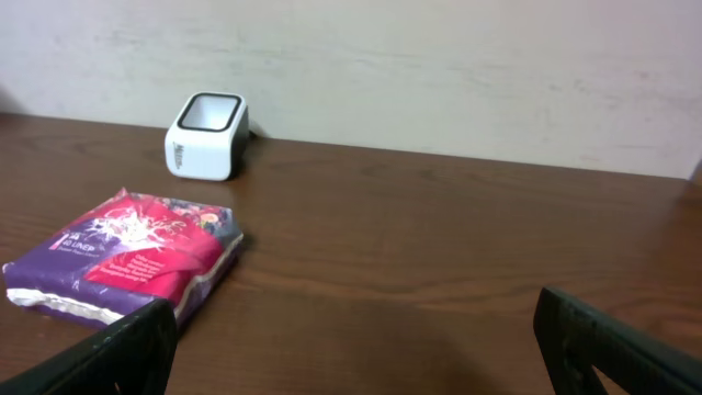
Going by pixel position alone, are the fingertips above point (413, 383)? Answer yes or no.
Yes.

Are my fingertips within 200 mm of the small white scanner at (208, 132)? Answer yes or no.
No.

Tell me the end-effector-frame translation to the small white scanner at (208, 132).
183 mm to the left, 45 mm down, 382 mm forward.

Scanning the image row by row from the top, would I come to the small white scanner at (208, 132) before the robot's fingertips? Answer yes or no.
Yes.

